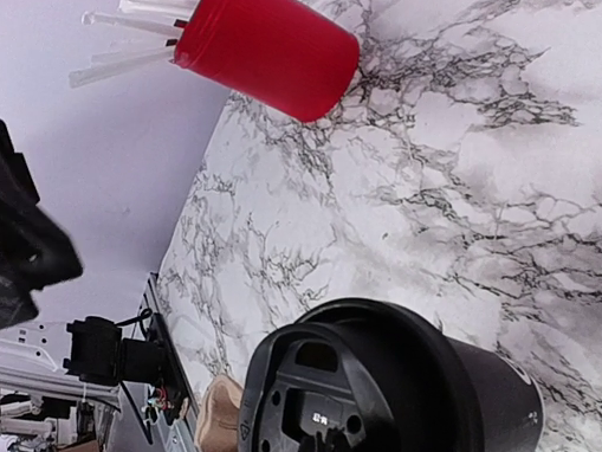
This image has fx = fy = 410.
Estimate how far from the lens the spot at x=47, y=414 is.
(A) 1642 mm
(B) 1059 mm
(B) 1059 mm
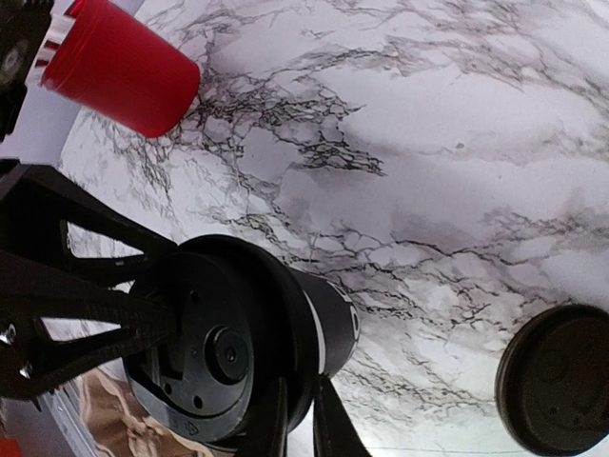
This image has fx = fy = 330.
Estimate how far from the lens the spot at x=451, y=71 is.
(A) 299 mm
(B) 205 mm
(B) 205 mm
